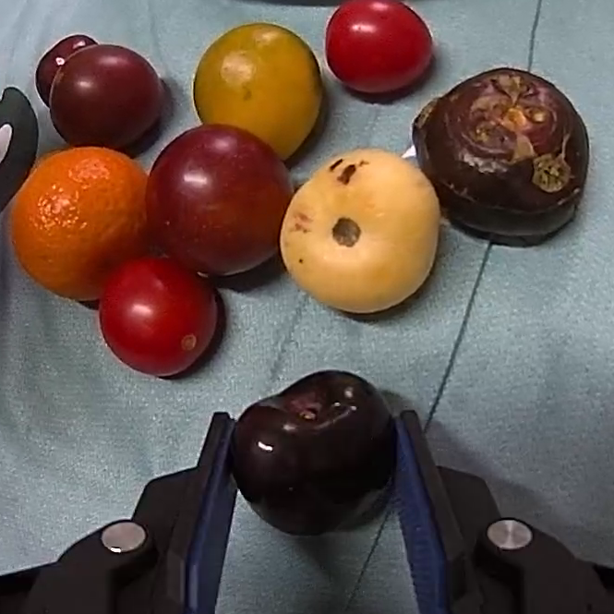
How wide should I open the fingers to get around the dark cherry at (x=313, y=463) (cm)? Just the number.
3.4
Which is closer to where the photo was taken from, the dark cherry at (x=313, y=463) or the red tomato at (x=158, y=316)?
dark cherry
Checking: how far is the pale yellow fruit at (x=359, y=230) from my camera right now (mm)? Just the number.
122
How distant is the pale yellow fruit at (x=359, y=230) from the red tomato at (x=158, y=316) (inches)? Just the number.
2.2
